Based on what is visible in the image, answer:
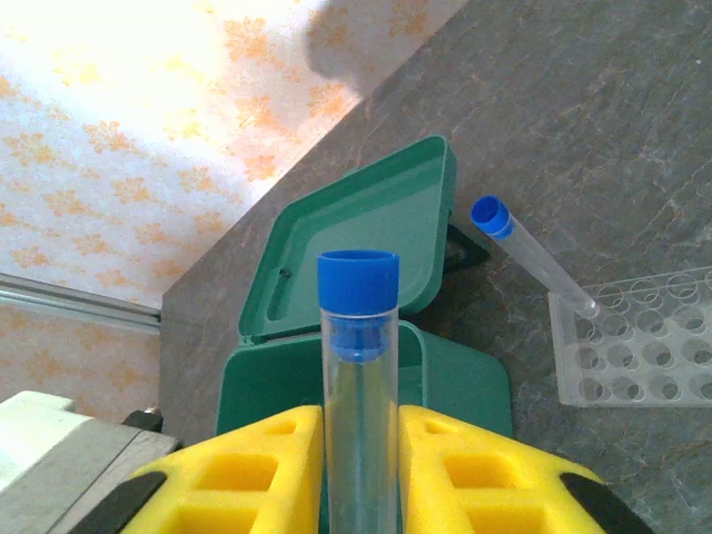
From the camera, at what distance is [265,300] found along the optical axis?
1.383 feet

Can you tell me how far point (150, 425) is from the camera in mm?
111

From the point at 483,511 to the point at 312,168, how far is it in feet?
1.92

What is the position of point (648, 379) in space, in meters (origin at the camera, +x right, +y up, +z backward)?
(0.181, -0.073, -0.271)

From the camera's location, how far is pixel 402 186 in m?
0.39

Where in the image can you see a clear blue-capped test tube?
(358, 334)

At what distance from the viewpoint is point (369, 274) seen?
80 mm

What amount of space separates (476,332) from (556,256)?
0.292 ft

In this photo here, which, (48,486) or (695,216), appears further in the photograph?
(695,216)

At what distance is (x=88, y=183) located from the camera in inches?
23.49

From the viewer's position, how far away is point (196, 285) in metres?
0.75

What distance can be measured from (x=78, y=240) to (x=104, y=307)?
0.17 m

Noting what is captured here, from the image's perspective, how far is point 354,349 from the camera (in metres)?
0.08

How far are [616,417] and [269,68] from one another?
496 millimetres

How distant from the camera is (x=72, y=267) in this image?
2.373 feet

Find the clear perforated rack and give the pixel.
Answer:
(646, 345)

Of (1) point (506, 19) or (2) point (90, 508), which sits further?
(1) point (506, 19)

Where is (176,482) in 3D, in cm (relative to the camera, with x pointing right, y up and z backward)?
(-2.6, -3.1, -6.1)

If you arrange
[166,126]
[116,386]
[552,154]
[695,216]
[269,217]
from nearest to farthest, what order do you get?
[695,216]
[552,154]
[166,126]
[269,217]
[116,386]
